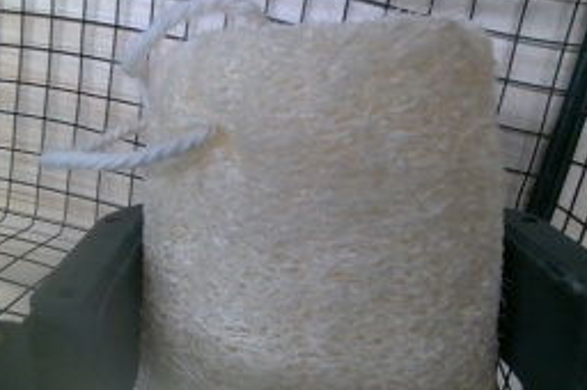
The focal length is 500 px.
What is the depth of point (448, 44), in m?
0.066
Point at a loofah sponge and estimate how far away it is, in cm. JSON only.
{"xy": [322, 219], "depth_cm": 6.8}
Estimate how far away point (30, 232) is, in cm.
20.2
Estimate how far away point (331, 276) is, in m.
0.069
